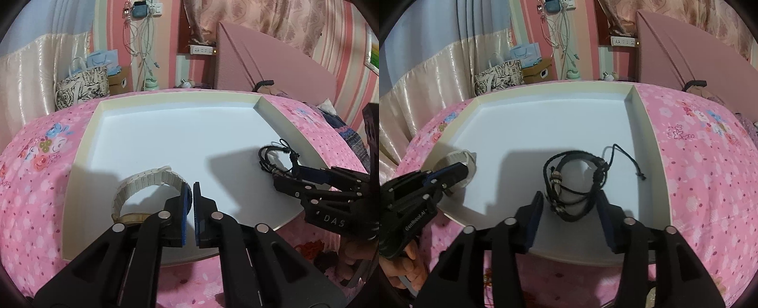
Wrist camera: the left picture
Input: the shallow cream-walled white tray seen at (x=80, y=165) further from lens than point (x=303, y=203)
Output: yes
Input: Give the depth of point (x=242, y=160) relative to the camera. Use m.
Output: ~0.189 m
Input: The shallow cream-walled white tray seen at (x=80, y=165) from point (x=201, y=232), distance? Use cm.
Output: ~14.7 cm
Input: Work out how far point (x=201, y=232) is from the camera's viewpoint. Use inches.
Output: ~2.7 in
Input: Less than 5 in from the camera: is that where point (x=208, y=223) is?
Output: yes
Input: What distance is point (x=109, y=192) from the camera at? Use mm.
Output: ~139 mm
